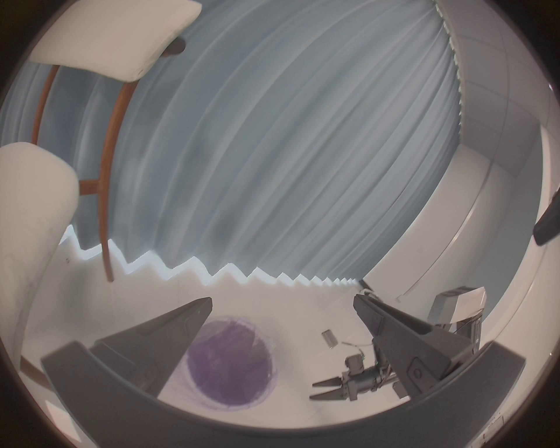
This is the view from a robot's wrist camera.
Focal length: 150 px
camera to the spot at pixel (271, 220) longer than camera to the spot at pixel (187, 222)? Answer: Yes
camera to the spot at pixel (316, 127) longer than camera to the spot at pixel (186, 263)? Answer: No
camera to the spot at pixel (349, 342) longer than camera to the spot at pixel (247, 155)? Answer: Yes
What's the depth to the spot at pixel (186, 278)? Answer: About 601 millimeters
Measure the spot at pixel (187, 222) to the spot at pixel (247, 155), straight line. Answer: About 302 millimeters
